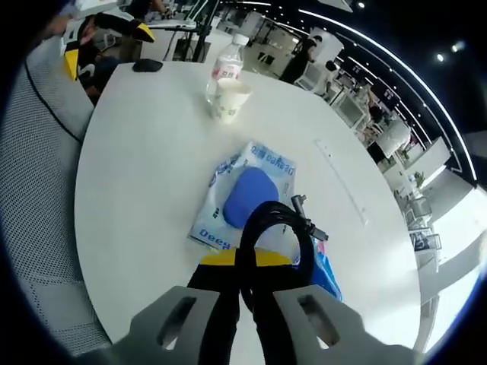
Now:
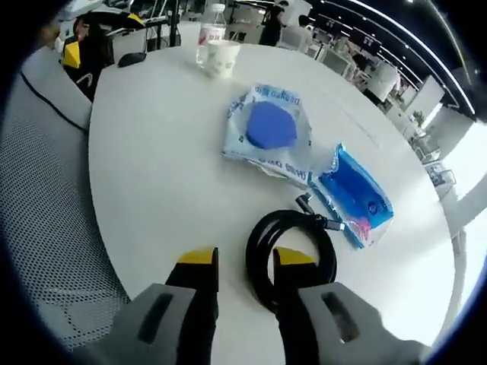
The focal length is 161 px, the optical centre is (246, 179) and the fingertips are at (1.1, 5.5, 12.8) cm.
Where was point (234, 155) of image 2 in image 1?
[200, 238]
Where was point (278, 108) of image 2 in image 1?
[266, 178]
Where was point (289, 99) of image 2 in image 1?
[283, 168]
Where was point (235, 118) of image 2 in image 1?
[217, 186]
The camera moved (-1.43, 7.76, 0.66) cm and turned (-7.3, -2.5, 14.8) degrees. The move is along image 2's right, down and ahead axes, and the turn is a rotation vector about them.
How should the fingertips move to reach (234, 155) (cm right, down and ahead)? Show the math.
In image 1: (200, 238)
Lens distortion: small
Corrected for the turn = (200, 238) rotated by (7.3, 2.5, -14.8) degrees = (222, 224)
Parallax in y = 224 - 155 = 69 px
Pixels from centre = 224 - 179 = 45 px
Depth = (focal length * move down - pixels from centre * move ahead) / parallax = (161 * 7.76 - 45 * 0.66) / 69 = (1249.36 - 29.7) / 69 = 1219.66 / 69 = 17.7 cm
Right of the camera = (x - centre x) * depth / focal length = (234 - 246) * 17.7 / 161 = -1.3 cm
Down from the camera = (y - centre y) * depth / focal length = (155 - 179) * 17.7 / 161 = -2.6 cm
From the fingertips = (right, down, depth) - fingertips = (-1.3, -2.6, 17.7) - (1.1, 5.5, 12.8) = (-2.4, -8.1, 4.9) cm
Between the fingers? no
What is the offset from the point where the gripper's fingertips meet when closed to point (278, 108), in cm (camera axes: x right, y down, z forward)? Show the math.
In image 1: (266, 178)
Lens distortion: too large to triangulate
Depth by eye ≈ 25.2 cm
Right of the camera ≈ 5.5 cm
Down from the camera ≈ -12.2 cm
From the fingertips = (right, down, depth) - fingertips = (5.5, -12.2, 25.2) - (1.1, 5.5, 12.8) = (4.4, -17.7, 12.4) cm
Between the fingers? no
